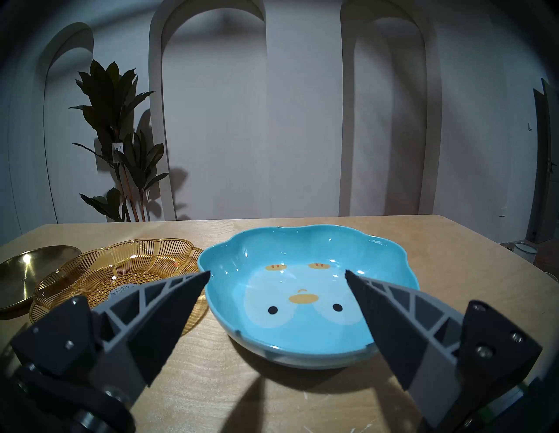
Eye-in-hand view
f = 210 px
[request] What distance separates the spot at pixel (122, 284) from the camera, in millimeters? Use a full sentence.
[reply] In camera coordinates, the spot at pixel (122, 284) has a depth of 262mm.
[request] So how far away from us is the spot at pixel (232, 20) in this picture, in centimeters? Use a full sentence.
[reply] Relative to the camera, the spot at pixel (232, 20) sits at a depth of 132.4cm.
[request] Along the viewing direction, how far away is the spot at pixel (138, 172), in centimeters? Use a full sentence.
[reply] Looking through the camera, the spot at pixel (138, 172) is about 131.9cm away.
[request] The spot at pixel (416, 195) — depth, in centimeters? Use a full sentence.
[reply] Along the camera's viewing axis, the spot at pixel (416, 195) is 173.9cm out.
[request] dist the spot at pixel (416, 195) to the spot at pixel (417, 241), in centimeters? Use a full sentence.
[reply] The actual distance between the spot at pixel (416, 195) and the spot at pixel (417, 241) is close to 167.7cm.
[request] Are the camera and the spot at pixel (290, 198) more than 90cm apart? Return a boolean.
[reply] True
